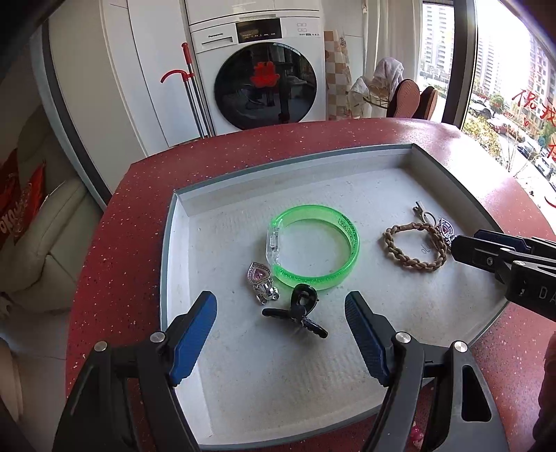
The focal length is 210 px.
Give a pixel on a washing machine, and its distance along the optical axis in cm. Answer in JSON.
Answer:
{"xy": [257, 70], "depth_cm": 74.6}

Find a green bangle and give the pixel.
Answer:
(315, 247)

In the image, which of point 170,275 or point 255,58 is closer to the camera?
point 170,275

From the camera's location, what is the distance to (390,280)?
0.478ft

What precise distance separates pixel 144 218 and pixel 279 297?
0.651 feet

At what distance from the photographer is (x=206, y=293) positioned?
10.8 centimetres

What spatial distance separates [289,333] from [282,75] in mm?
1047

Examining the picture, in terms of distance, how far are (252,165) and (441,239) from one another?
23.2 centimetres

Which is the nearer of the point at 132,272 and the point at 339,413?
the point at 339,413

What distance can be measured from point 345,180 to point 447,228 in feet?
0.40

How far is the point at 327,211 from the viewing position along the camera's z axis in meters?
0.18

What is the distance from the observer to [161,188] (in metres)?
0.26

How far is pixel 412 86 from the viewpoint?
51.5 centimetres

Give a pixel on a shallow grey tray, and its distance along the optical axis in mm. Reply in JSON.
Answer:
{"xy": [279, 166], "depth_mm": 202}

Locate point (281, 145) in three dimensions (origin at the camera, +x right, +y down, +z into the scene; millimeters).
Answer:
(2, -134, 291)

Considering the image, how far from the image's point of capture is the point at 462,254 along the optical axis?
11.0 centimetres

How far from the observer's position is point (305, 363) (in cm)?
11.9

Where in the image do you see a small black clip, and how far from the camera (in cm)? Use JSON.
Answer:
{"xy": [299, 309], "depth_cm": 12.5}

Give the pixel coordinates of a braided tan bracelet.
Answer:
[415,247]

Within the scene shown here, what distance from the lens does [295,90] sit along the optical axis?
864 millimetres

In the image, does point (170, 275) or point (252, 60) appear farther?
point (252, 60)

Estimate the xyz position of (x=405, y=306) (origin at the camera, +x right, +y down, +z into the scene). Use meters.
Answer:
(0.090, 0.050, 0.131)
